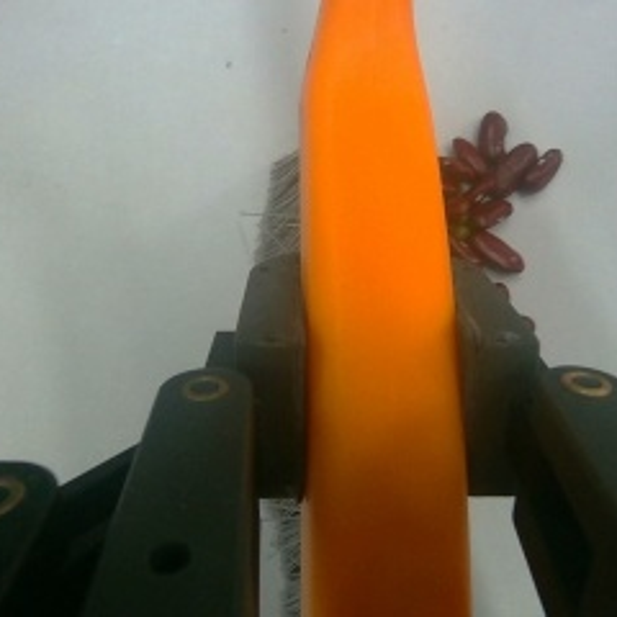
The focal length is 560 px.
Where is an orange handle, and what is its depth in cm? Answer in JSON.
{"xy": [384, 507], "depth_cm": 7.6}
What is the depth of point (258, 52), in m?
0.17
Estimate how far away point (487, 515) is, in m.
0.13
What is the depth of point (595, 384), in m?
0.07
